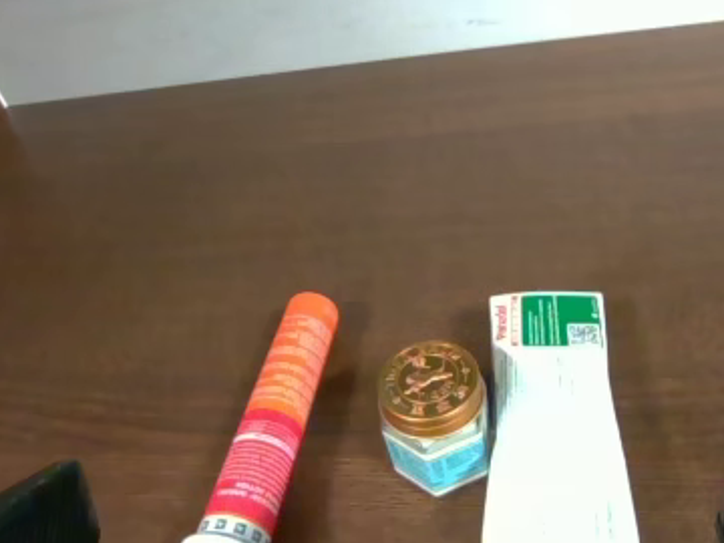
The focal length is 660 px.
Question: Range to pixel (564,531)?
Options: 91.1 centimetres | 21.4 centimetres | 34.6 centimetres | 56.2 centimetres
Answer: 21.4 centimetres

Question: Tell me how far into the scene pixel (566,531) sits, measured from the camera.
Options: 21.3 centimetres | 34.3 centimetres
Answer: 21.3 centimetres

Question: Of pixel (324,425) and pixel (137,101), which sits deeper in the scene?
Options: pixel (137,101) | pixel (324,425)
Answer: pixel (137,101)

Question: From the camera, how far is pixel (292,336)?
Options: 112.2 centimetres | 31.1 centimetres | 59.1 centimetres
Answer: 31.1 centimetres

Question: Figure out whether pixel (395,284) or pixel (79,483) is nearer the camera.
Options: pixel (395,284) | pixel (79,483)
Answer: pixel (79,483)

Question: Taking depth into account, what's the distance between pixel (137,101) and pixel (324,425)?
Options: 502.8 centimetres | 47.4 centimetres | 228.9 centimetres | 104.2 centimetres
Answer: 47.4 centimetres

